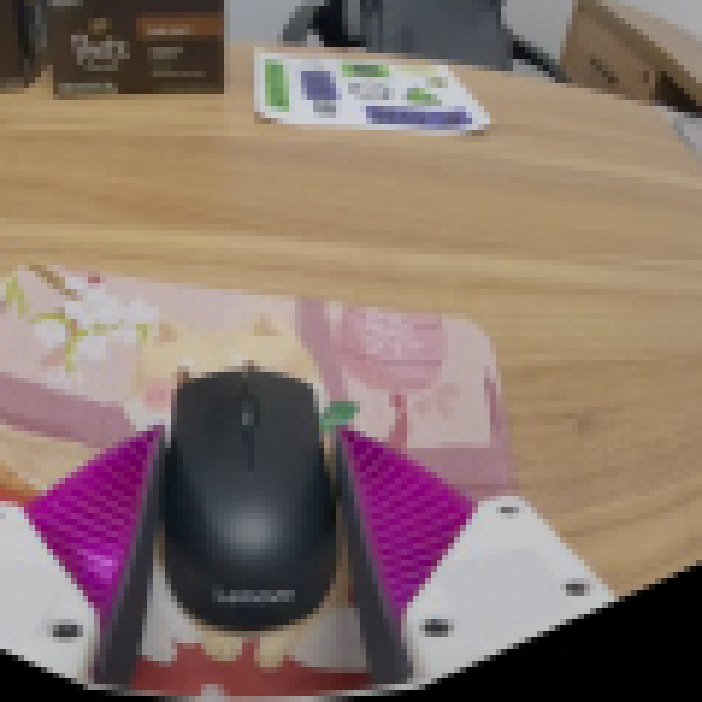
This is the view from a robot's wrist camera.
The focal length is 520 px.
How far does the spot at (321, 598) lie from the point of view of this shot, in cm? 16.2 cm, roughly.
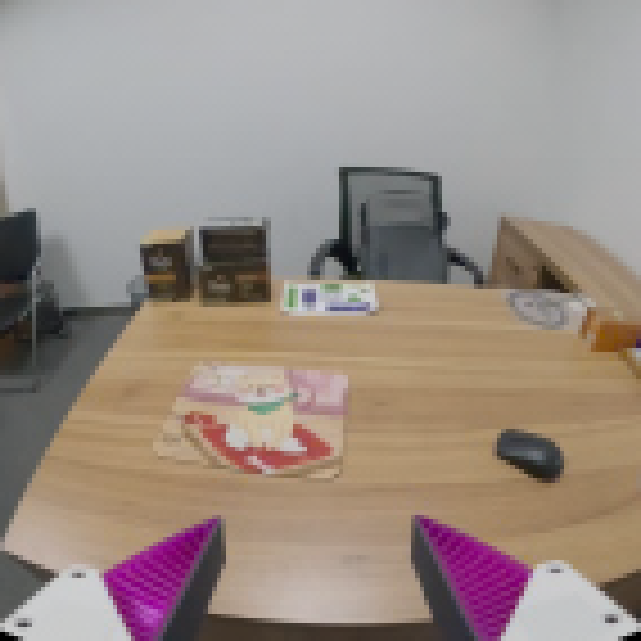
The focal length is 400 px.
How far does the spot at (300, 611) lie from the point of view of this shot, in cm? 31.3 cm, roughly.
